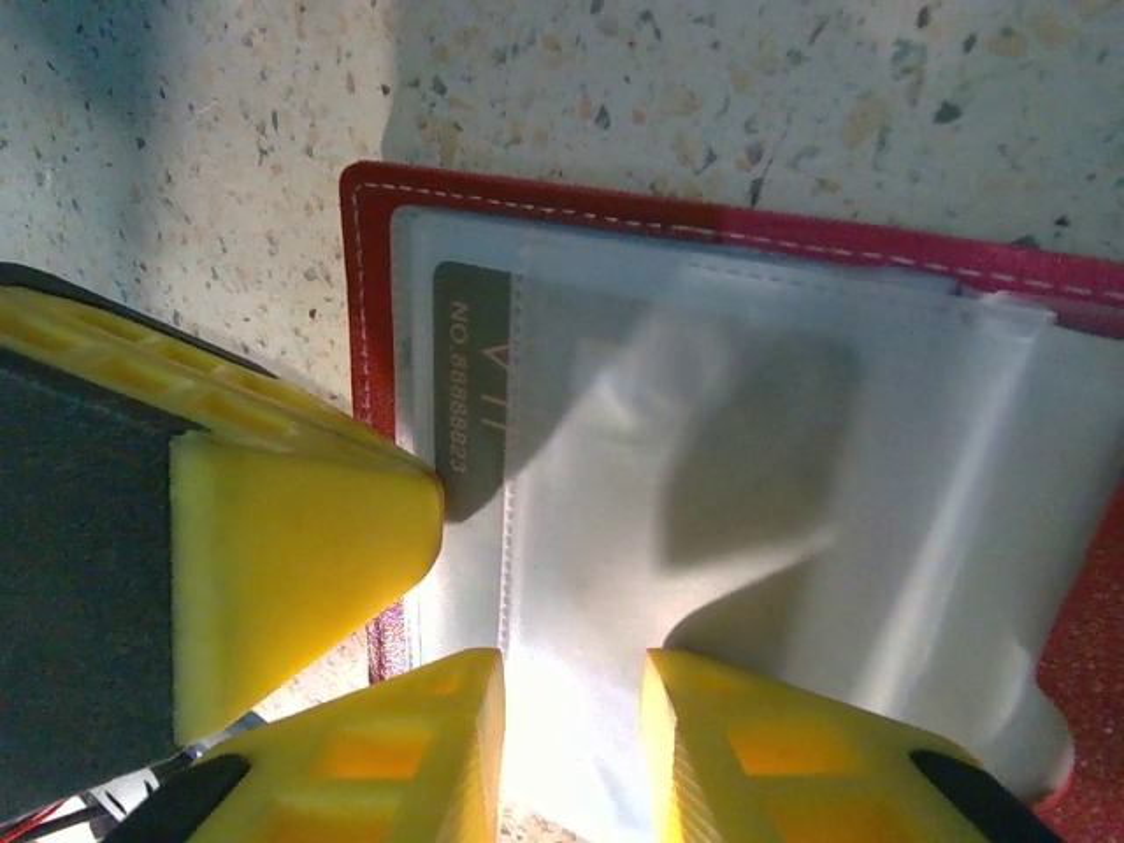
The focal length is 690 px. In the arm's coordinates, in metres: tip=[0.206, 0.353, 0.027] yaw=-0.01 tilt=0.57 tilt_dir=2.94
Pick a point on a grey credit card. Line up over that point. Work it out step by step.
Grey credit card: pixel (466, 396)
Going straight down, the gripper lands at: (621, 631)
Gap right in the image: about -0.025 m
Gap up in the image: about 0.034 m
Image right, in the arm's axes = (cos(yaw), sin(yaw)) = (cos(-0.01), sin(-0.01)) = (1.000, -0.010)
Image up, in the arm's axes = (-sin(yaw), cos(yaw)) = (0.010, 1.000)
Move = gap right * image right + gap up * image up = -0.025 * (1.000, -0.010) + 0.034 * (0.010, 1.000) = (-0.025, 0.034) m
New position = tip + move = (0.206, 0.353) + (-0.025, 0.034) = (0.181, 0.387) m
Length of the move = sqrt((-0.025)^2 + 0.034^2) = 0.042 m
Lined up to begin with (within 0.02 m)? 0.042 >= 0.02, so no
